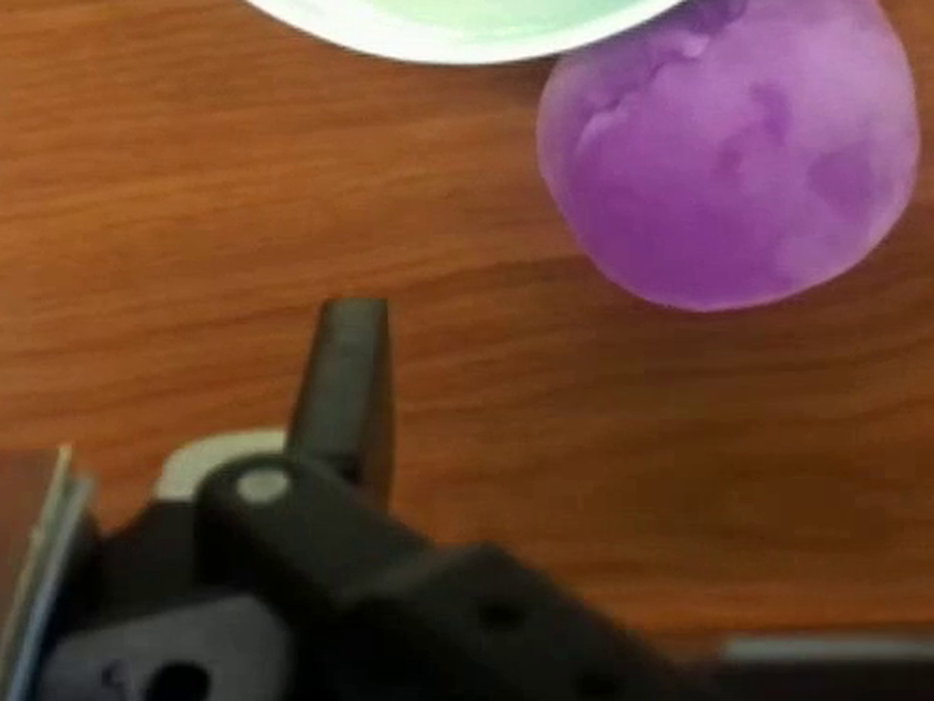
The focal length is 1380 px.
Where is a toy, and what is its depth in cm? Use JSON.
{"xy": [731, 157], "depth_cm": 22.1}
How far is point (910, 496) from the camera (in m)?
0.297
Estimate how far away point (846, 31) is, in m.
0.219
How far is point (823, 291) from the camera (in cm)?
28.5
